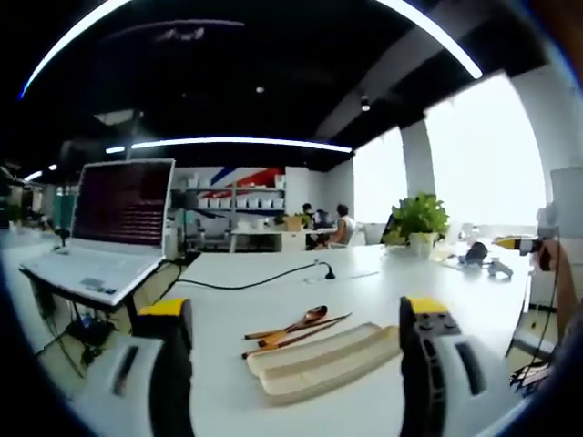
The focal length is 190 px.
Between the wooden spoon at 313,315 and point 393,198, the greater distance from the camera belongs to point 393,198.
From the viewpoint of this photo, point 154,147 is 3.6 m away.
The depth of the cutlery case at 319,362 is 0.2 m.
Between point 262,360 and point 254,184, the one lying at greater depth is point 254,184.
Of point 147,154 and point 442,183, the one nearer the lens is point 442,183.
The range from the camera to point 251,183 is 5.3 m.
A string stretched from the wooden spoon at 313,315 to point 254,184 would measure 5.2 m.
